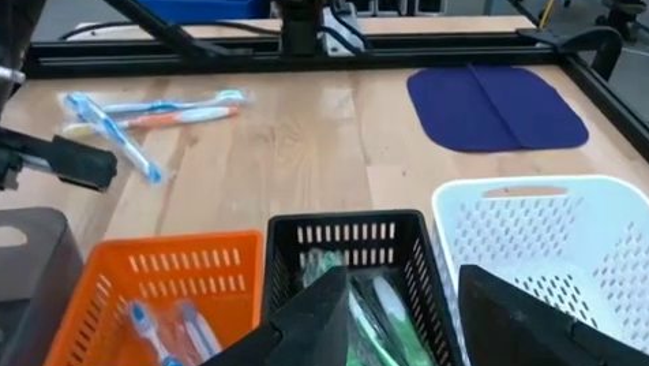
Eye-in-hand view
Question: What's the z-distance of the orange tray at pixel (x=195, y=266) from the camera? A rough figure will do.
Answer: Looking through the camera, the orange tray at pixel (x=195, y=266) is about 314 mm away.

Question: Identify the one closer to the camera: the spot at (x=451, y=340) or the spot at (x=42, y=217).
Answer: Between the spot at (x=451, y=340) and the spot at (x=42, y=217), the one that comes first in depth is the spot at (x=451, y=340).

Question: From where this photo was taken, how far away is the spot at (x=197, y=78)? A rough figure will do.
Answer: In camera coordinates, the spot at (x=197, y=78) has a depth of 598 mm.

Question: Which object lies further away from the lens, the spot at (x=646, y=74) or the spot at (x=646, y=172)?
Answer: Depth comparison of the spot at (x=646, y=74) and the spot at (x=646, y=172): the farther is the spot at (x=646, y=74).

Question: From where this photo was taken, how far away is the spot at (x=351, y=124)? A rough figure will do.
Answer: The spot at (x=351, y=124) sits 506 mm from the camera.

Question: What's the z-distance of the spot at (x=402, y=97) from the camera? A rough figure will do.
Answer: The distance from the camera to the spot at (x=402, y=97) is 550 mm.

